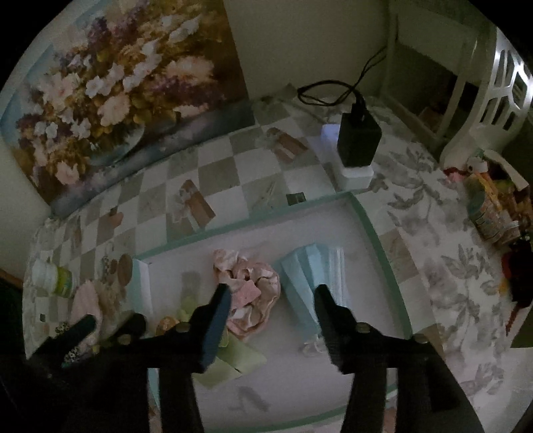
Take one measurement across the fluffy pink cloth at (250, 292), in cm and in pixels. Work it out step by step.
Real span ≈ 8.1 cm
Endpoints: (242, 256), (259, 330)
Apparent span = √((259 − 242)² + (330 − 256)²) = 76 px
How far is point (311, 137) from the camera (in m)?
0.32
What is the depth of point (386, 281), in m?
0.20
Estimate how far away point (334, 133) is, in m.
0.28
